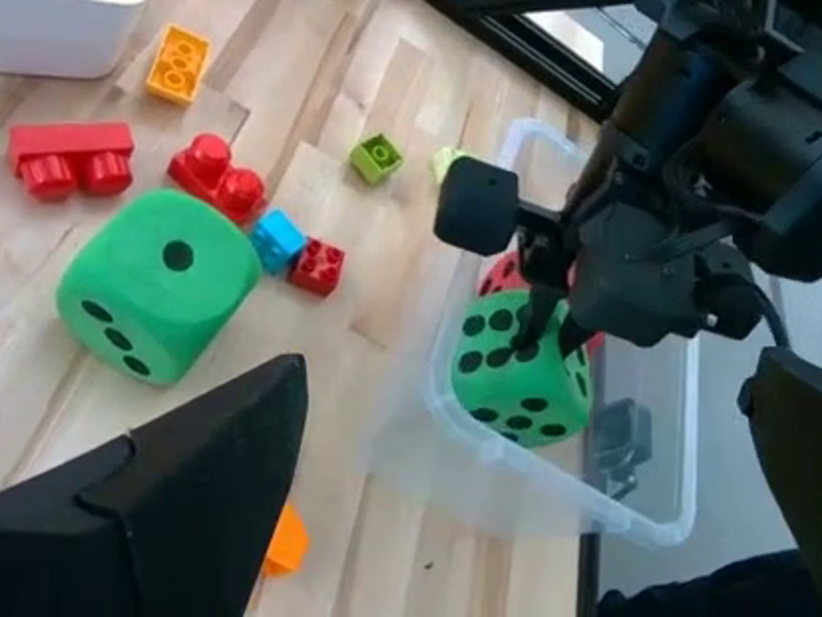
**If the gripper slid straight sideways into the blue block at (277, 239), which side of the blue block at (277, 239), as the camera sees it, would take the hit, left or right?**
right

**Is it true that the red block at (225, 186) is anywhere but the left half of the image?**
no

